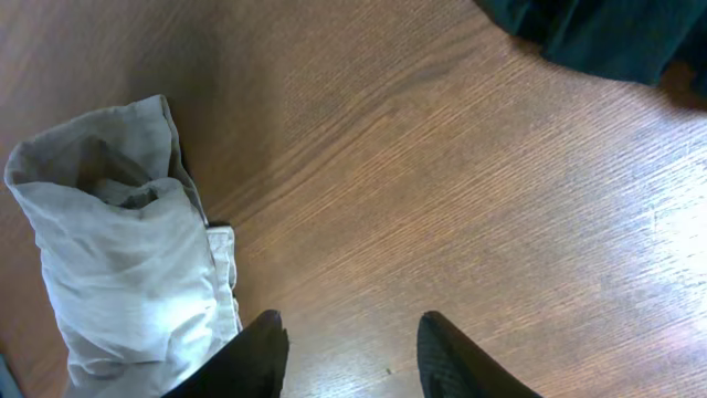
How much further along its pointing direction must the tool tip go to reach the level of the cloth at (x=138, y=266) (cm)? Roughly is fine. Return JSON.
Answer: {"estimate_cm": 16}
Relative to my fingertips, how far to the side is the cloth at (x=138, y=266) (cm)? Roughly is fine. Return JSON. Use signs: + is right.
Answer: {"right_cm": -17}
